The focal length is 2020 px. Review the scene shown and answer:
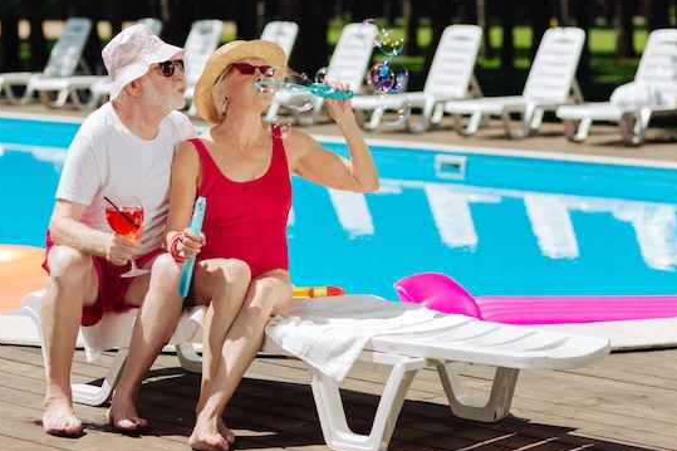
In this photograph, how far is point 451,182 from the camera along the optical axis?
16.1m

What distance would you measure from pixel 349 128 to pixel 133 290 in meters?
0.84

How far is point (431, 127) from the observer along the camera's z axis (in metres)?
20.1

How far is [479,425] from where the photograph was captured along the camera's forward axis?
20.1 feet

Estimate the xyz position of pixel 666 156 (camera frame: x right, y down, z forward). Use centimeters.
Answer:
(267, -56, 1643)

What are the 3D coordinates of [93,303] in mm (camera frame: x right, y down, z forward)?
(-746, 237, 6143)

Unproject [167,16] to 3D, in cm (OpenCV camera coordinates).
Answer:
(-270, -330, 3186)

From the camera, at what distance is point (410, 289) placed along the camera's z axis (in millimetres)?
8253

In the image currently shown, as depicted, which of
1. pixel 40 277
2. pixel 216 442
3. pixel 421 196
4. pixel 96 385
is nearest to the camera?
pixel 216 442

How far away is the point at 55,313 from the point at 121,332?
0.30 m

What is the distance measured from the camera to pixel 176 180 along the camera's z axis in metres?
6.07

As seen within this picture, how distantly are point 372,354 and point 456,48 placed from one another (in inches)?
585

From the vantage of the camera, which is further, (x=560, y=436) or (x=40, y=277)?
(x=40, y=277)

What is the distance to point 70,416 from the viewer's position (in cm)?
587

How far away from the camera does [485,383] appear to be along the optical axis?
6.81m

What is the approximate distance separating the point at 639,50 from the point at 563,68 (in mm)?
23161

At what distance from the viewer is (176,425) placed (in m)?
6.06

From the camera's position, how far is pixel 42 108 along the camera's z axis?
22904mm

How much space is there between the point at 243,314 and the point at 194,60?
16837mm

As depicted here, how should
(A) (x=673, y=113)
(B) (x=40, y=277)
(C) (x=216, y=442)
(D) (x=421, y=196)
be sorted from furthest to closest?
(A) (x=673, y=113) > (D) (x=421, y=196) > (B) (x=40, y=277) > (C) (x=216, y=442)

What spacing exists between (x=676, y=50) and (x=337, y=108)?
42.5 ft

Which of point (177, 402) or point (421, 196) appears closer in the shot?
point (177, 402)

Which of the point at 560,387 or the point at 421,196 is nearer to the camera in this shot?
the point at 560,387
